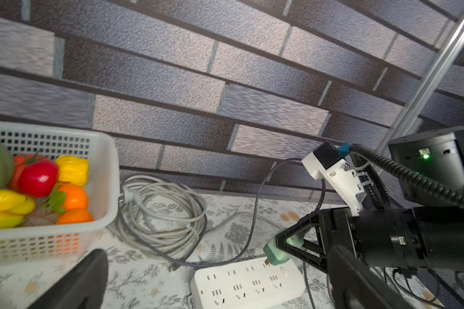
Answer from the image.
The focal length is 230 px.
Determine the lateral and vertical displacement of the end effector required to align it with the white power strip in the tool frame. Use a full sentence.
To line the gripper up with the white power strip, it should move 3.9 cm to the right and 32.6 cm down.

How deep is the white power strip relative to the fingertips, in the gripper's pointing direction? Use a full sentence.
Moving straight along its axis, the tool tip reaches the level of the white power strip after 17.4 cm.

